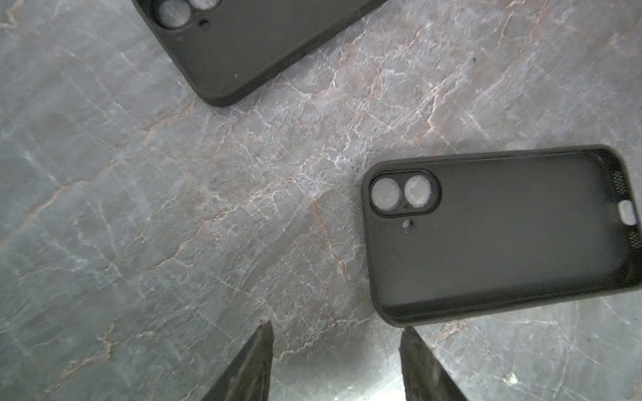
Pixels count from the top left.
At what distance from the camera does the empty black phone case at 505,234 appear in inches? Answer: about 4.9 in
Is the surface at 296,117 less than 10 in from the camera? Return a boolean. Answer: true
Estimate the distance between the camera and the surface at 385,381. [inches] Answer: about 4.4 in
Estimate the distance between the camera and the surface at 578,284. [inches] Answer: about 4.7 in
